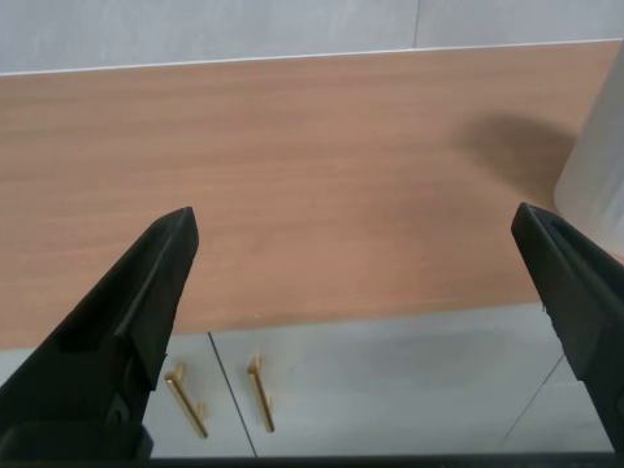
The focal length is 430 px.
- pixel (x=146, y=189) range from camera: 20.5 inches
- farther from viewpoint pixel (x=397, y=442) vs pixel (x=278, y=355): Pixel (x=397, y=442)
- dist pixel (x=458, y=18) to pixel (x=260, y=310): 27.3 inches
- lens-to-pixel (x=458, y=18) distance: 30.7 inches
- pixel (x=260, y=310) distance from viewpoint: 15.1 inches
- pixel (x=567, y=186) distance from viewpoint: 17.6 inches
